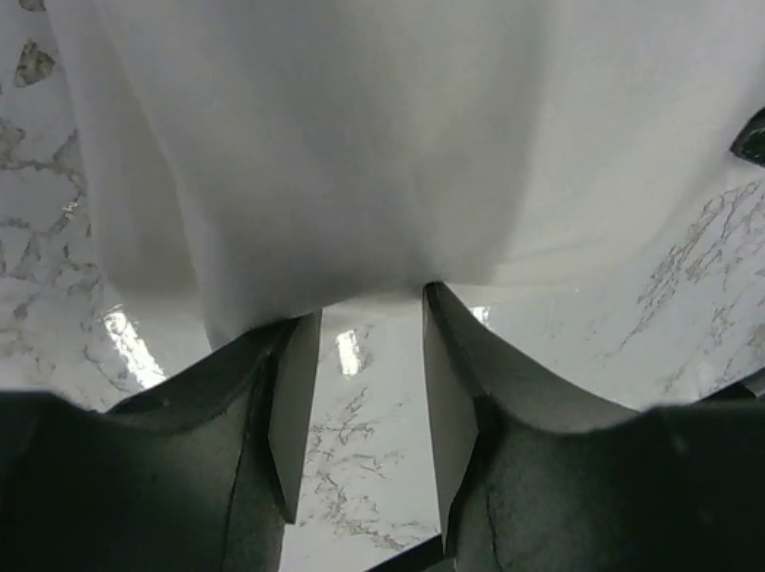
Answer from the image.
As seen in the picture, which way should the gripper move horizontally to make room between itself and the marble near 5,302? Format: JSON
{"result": "right"}
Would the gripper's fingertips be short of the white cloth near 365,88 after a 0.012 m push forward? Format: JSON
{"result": true}
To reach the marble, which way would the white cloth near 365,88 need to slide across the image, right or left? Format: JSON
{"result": "left"}
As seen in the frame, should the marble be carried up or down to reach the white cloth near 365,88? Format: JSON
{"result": "up"}
